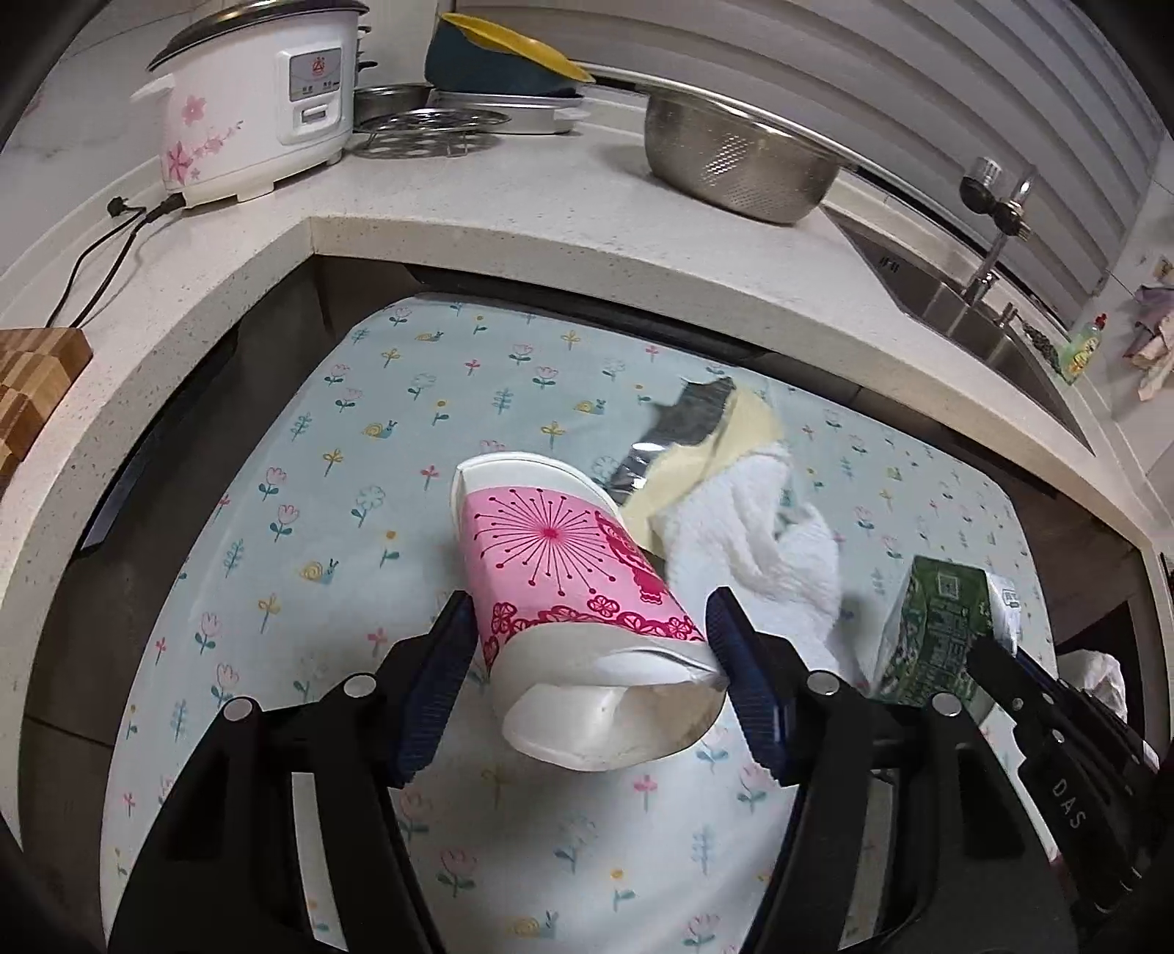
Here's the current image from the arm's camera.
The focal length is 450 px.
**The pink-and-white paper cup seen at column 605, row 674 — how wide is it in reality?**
It measures about 4.8 cm.

